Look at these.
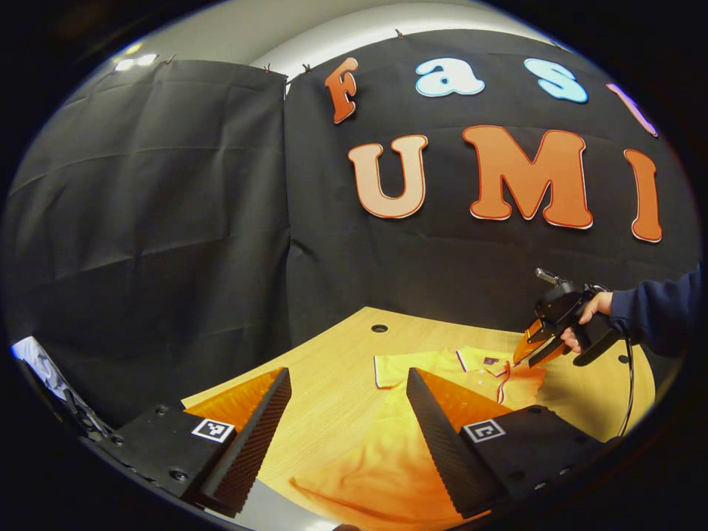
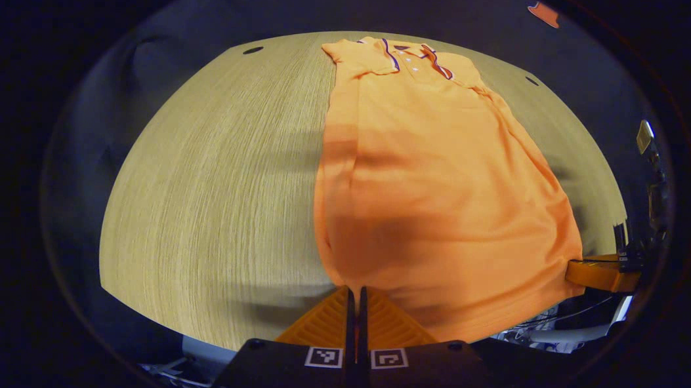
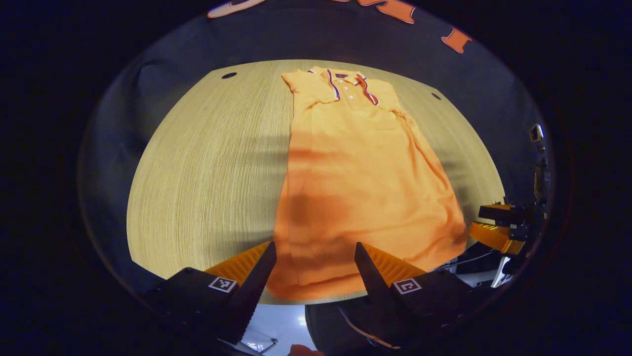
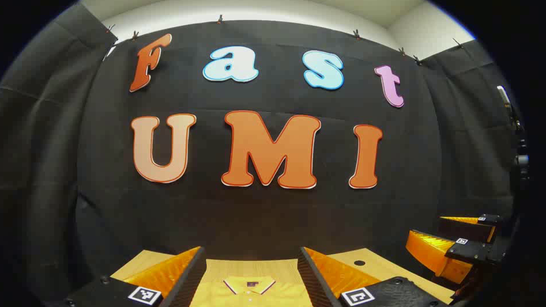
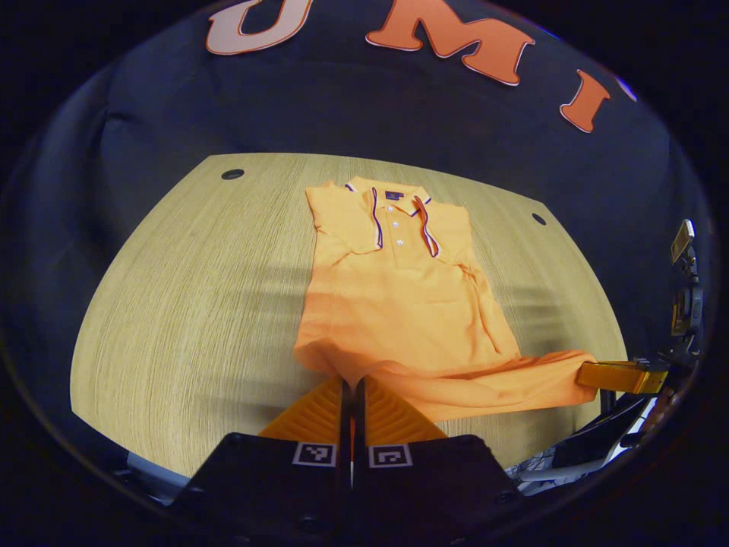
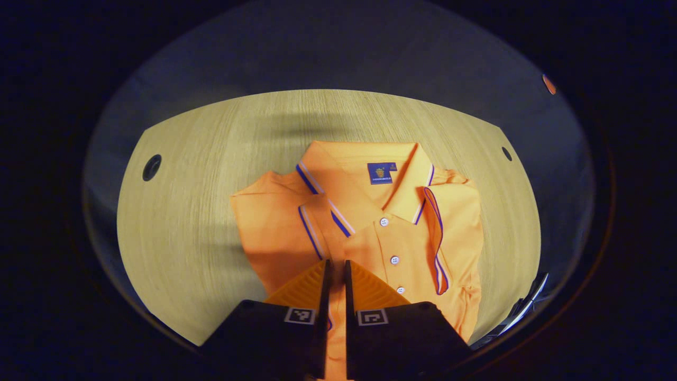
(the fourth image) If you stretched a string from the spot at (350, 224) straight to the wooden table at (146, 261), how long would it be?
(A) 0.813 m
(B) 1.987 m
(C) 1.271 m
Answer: A
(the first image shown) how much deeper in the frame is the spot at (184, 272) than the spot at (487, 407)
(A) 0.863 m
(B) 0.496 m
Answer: B
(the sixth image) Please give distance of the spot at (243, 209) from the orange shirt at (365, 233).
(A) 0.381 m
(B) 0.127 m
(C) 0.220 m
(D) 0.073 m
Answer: B
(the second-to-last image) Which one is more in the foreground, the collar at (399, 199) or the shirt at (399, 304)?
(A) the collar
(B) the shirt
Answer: B
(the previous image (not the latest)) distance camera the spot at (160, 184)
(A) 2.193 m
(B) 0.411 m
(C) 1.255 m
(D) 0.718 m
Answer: B
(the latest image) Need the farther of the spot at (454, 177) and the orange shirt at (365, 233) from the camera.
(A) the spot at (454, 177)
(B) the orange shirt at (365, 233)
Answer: A
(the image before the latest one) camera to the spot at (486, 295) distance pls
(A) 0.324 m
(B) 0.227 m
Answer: A
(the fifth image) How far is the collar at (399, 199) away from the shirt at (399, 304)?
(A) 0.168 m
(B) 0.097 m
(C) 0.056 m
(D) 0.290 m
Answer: D
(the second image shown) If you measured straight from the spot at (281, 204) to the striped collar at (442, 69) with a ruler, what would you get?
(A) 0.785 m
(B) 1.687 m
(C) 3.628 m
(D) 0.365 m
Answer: D
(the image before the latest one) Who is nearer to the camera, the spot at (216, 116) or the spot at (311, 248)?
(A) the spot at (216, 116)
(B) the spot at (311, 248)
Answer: B
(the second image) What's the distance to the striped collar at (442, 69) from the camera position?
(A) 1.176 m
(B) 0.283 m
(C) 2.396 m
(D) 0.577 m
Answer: B
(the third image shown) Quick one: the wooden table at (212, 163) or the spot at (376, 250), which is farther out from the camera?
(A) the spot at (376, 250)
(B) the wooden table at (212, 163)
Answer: B
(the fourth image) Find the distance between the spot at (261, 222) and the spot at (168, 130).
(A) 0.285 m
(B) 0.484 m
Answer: B
